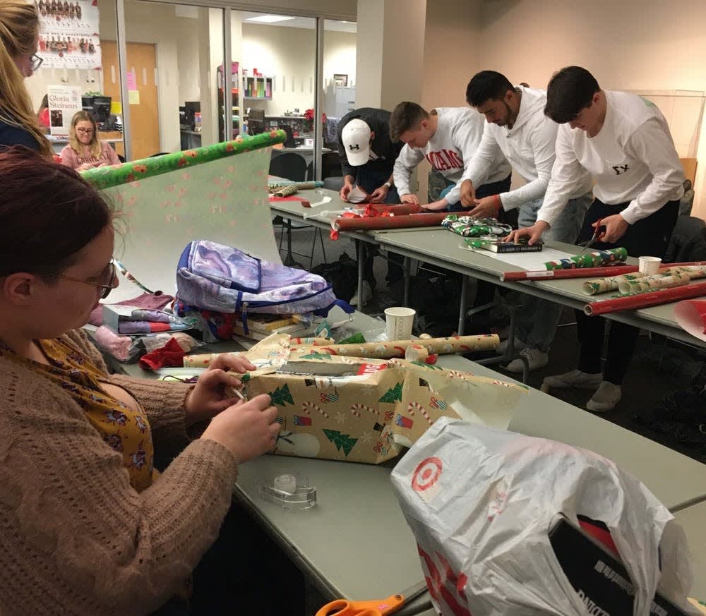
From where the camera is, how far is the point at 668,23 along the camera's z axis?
554cm

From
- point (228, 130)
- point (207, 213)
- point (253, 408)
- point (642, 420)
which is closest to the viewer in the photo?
point (253, 408)

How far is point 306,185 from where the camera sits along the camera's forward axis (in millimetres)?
4680

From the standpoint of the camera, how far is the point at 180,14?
21.7 feet

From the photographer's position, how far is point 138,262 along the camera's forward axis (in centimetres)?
210

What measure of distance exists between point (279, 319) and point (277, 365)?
52 cm

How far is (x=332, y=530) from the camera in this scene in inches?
40.1

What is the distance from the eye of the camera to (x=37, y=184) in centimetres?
79

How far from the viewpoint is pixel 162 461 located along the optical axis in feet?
4.19

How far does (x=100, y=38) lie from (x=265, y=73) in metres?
2.12

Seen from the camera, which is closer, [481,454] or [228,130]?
[481,454]

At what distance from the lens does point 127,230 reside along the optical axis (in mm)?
2051

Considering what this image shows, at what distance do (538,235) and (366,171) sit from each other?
6.27 feet

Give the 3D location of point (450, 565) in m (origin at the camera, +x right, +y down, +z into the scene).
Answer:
(0.10, 0.28, 0.70)

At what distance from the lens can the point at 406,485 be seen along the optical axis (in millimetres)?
778

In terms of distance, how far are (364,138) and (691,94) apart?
3.16 metres

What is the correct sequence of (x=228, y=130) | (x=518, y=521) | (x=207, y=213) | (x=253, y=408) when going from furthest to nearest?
(x=228, y=130)
(x=207, y=213)
(x=253, y=408)
(x=518, y=521)

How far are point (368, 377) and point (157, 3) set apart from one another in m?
6.32

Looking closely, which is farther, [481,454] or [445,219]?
[445,219]

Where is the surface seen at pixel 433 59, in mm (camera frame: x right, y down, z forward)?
(906, -2809, 7285)

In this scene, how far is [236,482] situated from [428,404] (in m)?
0.37

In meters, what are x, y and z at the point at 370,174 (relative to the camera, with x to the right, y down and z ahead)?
(0.12, -0.92, 4.46)

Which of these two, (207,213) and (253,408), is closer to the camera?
(253,408)
